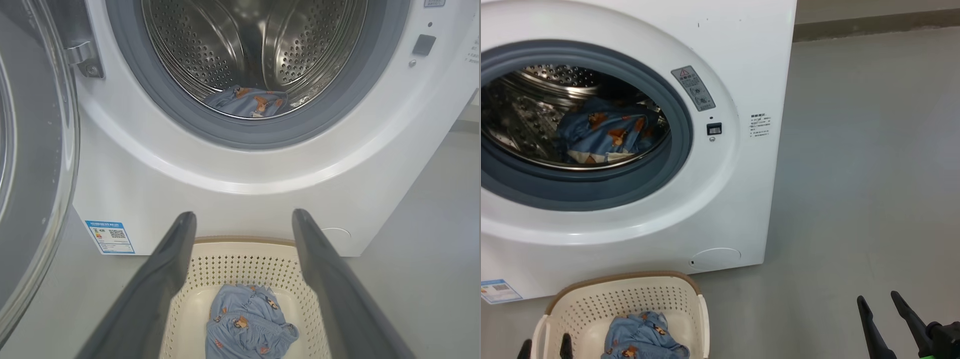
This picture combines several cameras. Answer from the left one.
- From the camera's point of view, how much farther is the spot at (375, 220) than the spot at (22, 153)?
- My estimate is 297 mm.
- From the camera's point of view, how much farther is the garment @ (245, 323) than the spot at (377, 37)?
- My estimate is 140 mm.
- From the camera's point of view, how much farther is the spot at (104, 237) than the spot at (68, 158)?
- My estimate is 306 mm.
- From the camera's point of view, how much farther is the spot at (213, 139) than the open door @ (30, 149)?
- My estimate is 184 mm.
